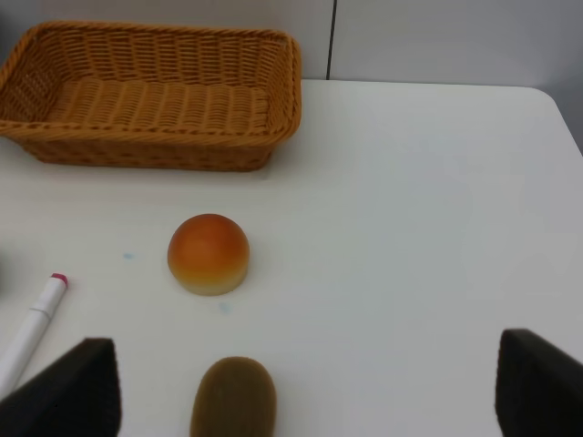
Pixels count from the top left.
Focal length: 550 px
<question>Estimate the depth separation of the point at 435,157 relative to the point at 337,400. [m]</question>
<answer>0.181 m</answer>
